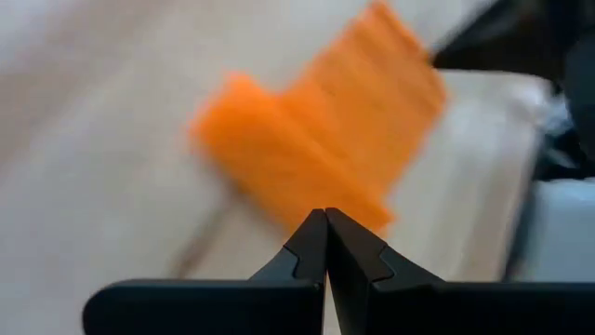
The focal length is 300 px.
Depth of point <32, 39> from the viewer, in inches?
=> Approx. 5.0 inches
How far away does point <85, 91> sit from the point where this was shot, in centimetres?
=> Approx. 13.5 centimetres
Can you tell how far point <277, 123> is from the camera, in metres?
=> Approx. 0.168 metres
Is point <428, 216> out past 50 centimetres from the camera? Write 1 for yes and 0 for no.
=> 0
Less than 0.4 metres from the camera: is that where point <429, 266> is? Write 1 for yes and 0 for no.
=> 1
